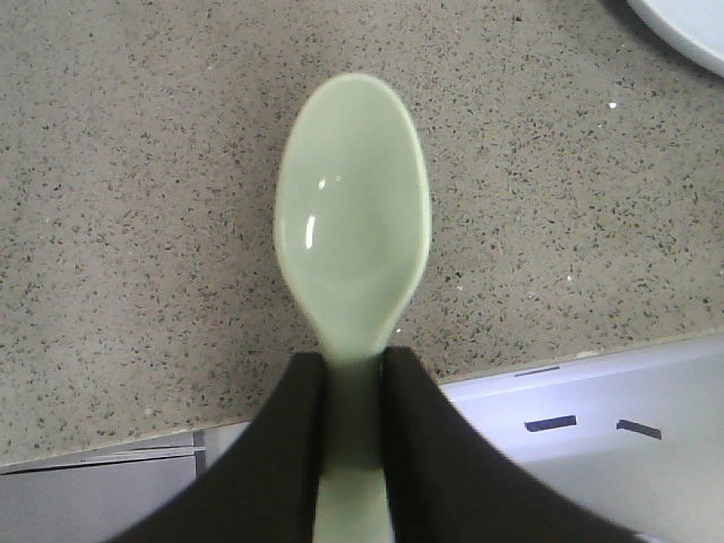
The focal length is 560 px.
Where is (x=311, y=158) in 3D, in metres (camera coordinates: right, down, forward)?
(-0.009, -0.021, 0.132)

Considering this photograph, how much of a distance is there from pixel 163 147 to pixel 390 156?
0.661ft

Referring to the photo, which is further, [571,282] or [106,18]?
[106,18]

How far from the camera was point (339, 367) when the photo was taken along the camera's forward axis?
0.369ft

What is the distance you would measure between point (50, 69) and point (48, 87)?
0.039 feet

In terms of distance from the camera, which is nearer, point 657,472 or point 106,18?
point 106,18

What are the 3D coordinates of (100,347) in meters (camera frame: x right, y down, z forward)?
(-0.115, 0.046, 0.264)

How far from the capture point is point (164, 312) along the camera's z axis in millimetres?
268

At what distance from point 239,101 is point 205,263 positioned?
92 millimetres

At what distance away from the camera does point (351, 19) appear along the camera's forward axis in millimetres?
319

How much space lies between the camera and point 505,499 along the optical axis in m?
0.067

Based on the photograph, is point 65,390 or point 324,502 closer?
point 324,502

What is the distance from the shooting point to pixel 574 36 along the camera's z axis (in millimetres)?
310

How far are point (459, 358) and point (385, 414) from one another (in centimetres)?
15.8

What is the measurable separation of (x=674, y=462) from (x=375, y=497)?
3.729ft

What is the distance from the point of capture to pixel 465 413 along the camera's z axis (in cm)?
106.5

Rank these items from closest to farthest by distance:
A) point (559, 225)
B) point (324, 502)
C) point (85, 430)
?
point (324, 502) → point (85, 430) → point (559, 225)

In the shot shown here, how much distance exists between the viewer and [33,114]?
307 mm

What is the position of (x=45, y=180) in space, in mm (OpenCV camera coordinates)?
(-156, -36, 293)

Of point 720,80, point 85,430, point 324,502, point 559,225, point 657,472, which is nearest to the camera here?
point 324,502

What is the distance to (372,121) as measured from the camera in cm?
13.1

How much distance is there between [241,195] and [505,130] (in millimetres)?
141

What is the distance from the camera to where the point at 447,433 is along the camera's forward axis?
0.276ft
